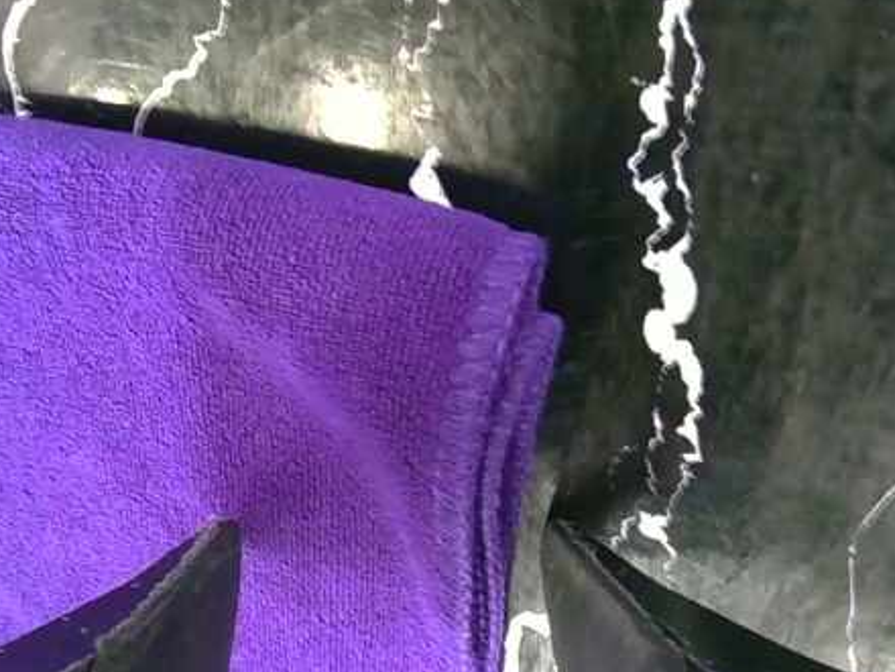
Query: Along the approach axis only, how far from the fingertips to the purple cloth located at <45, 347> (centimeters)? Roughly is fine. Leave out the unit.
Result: 3
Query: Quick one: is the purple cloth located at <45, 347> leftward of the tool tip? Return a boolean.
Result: true
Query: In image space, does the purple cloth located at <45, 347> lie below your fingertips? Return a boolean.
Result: false
